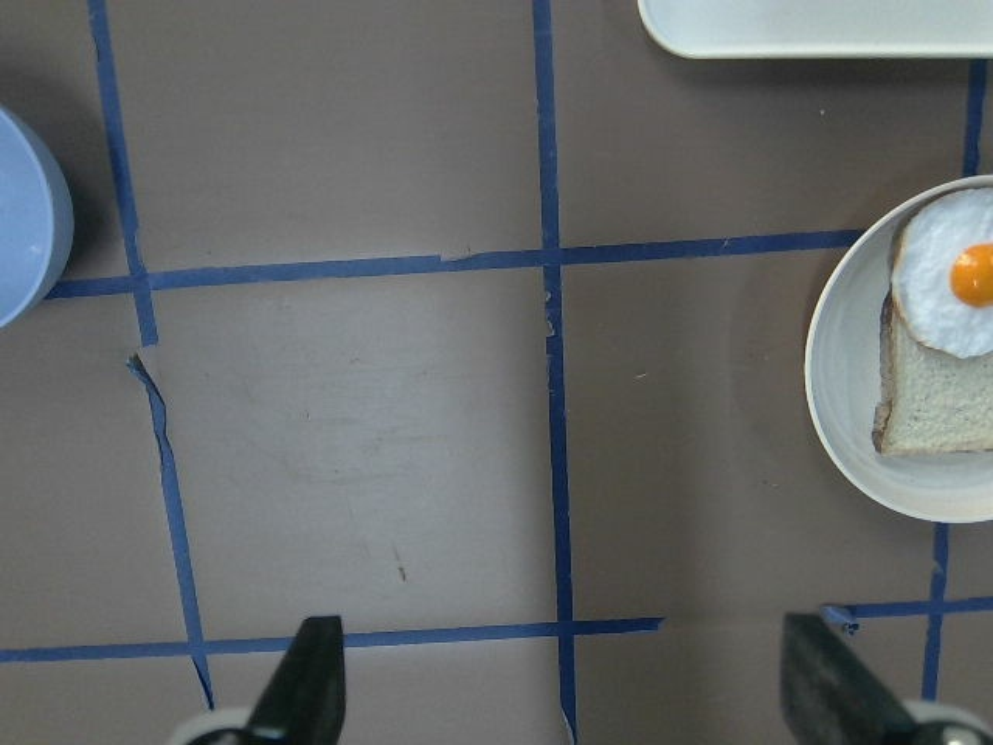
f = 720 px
(1) which direction should the robot hand go, and how much, to face the fried egg at (942, 267) straight on
In mm, please.
Solution: 227 millimetres to the right, then 89 millimetres up
(2) How far is it, along the gripper's heading, from the fingertips to the plate at (928, 488)? In mm, please.
Solution: Roughly 276 millimetres
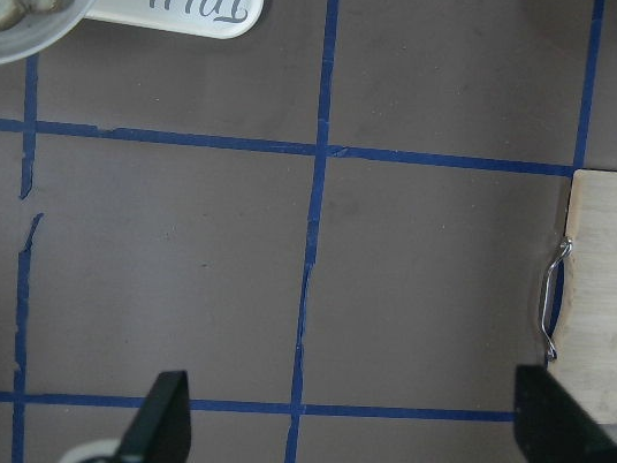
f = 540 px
(3) How far is it, along the gripper's heading, from the fingertips to the cutting board at (614, 336)? In mm, please.
Solution: Roughly 328 millimetres
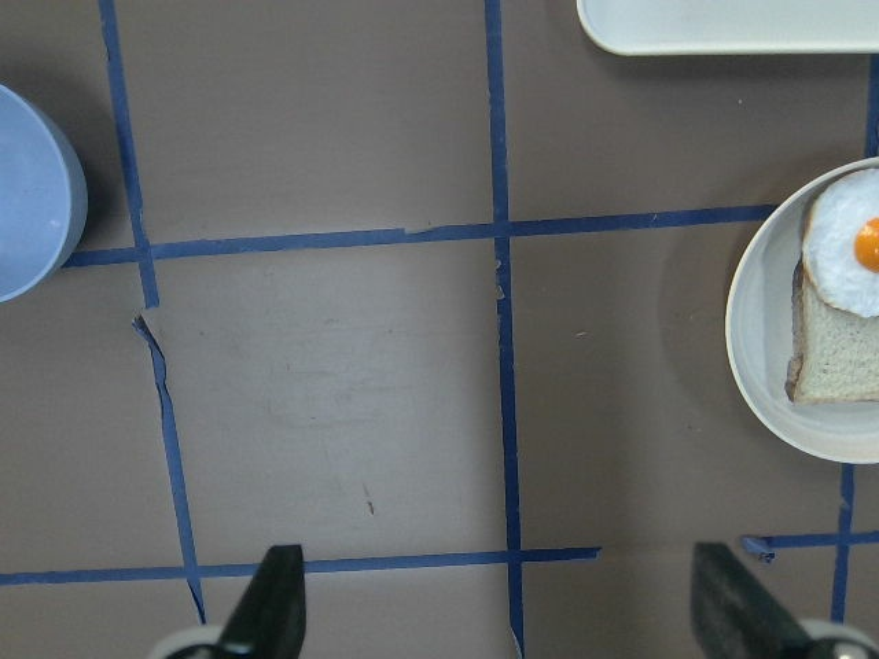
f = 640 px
(4) How far is it, along the gripper's heading, from the fingertips to the bread at (834, 364)? In mm, please.
Solution: Roughly 262 millimetres
